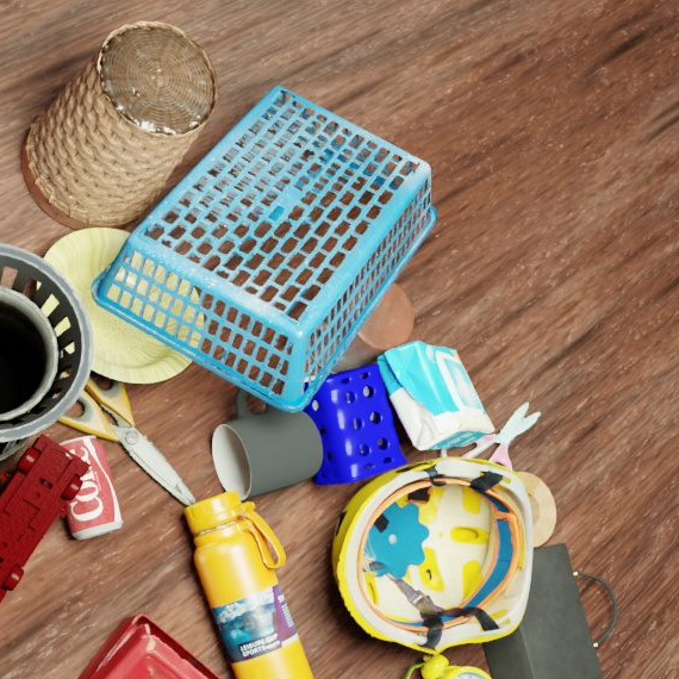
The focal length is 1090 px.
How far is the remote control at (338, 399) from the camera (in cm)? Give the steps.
Edge pixels: (301, 410), (384, 410)
True size across the line of sight ≈ 9.5 cm
Size in the image = 384 - 301 = 83 px
Distance from the camera = focal length × true size / size in the image = 1090 × 9.5 / 83 = 124.8 cm
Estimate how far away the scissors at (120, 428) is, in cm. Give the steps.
Edge pixels: (64, 415), (195, 501)
True size across the line of sight ≈ 16.5 cm
Size in the image = √((195 - 64)² + (501 - 415)²) = 157 px
Distance from the camera = focal length × true size / size in the image = 1090 × 16.5 / 157 = 114.6 cm
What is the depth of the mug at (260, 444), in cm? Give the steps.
Edge pixels: (211, 444), (322, 444)
True size across the line of sight ≈ 11.9 cm
Size in the image = 322 - 211 = 111 px
Distance from the camera = focal length × true size / size in the image = 1090 × 11.9 / 111 = 116.9 cm
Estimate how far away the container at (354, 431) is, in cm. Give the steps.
Edge pixels: (334, 373), (363, 480)
True size across the line of sight ≈ 12.1 cm
Size in the image = √((363 - 334)² + (480 - 373)²) = 111 px
Distance from the camera = focal length × true size / size in the image = 1090 × 12.1 / 111 = 118.8 cm
